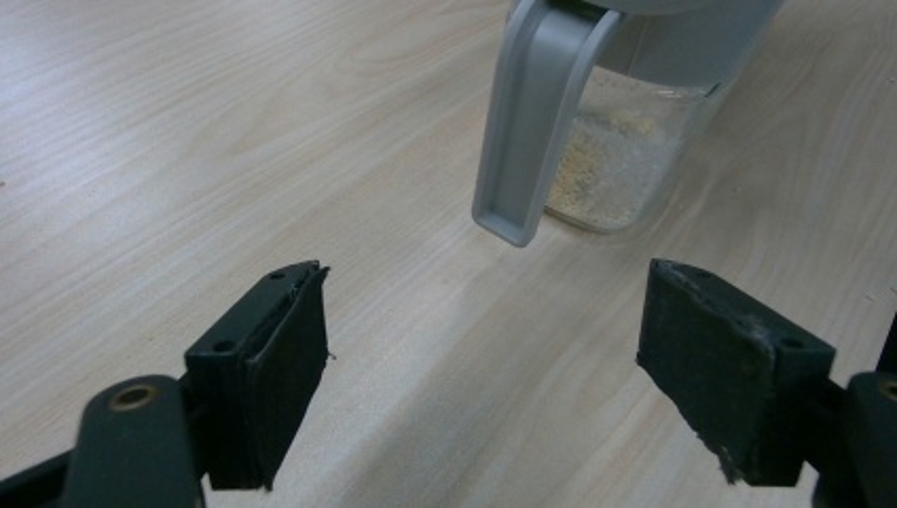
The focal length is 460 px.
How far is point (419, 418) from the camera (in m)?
0.140
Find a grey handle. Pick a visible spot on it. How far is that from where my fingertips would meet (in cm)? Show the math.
Where the fingertips would meet: at (487, 284), depth ≈ 11.4 cm
Grey handle: at (555, 37), depth ≈ 10.8 cm
Forward = object depth - fingertip depth = 10.8 - 11.4 = -0.6 cm
Right of the fingertips ≈ 1.6 cm
Down from the fingertips ≈ -5.9 cm
Distance = sqrt(forward^2 + right^2 + down^2) = sqrt((-0.6)^2 + 1.6^2 + (-5.9)^2) = 6.1 cm
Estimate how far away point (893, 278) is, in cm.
17.6
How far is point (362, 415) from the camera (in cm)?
14.0
